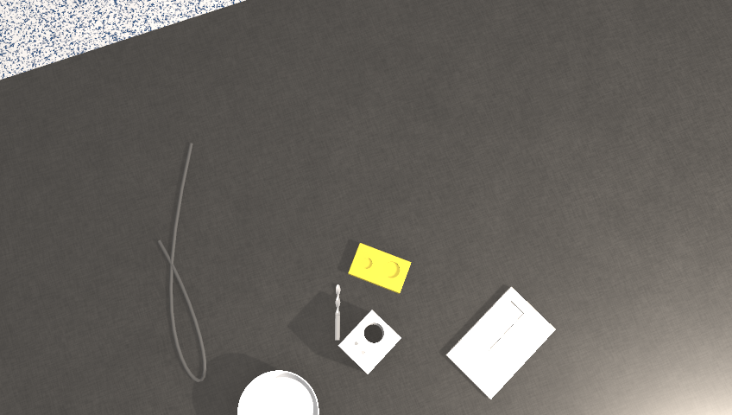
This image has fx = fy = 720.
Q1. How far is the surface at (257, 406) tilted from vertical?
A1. Around 90 deg

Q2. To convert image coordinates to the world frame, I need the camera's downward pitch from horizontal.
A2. Around 79 deg

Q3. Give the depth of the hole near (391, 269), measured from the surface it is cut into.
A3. Around 4 millimetres

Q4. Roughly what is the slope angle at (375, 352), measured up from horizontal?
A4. Around 0 deg

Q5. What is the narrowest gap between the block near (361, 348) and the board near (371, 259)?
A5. Around 39 millimetres

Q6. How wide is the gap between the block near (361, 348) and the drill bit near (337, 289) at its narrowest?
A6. Around 5 millimetres

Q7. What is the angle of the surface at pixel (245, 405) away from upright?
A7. Around 11 deg

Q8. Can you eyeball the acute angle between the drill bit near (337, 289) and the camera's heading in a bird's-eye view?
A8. Around 3 deg

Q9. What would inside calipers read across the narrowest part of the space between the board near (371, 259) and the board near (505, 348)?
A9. Around 107 millimetres

